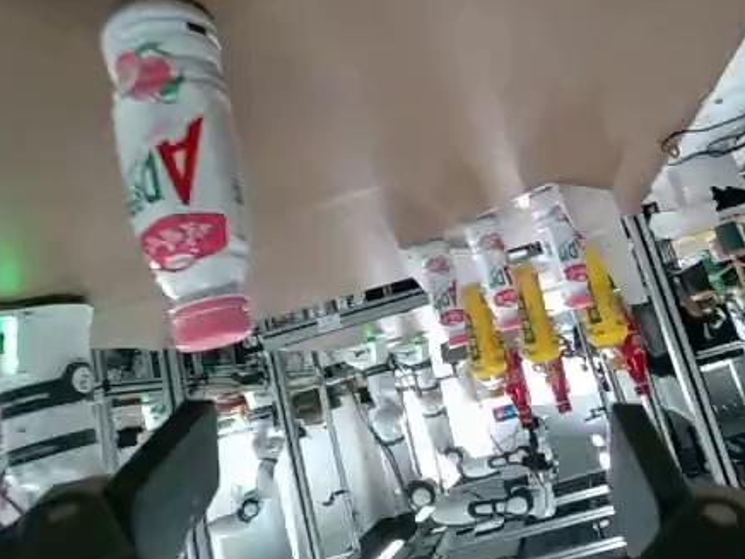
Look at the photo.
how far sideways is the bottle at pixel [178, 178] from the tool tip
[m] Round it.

0.14 m to the left

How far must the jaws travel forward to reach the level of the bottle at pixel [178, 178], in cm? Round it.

20 cm

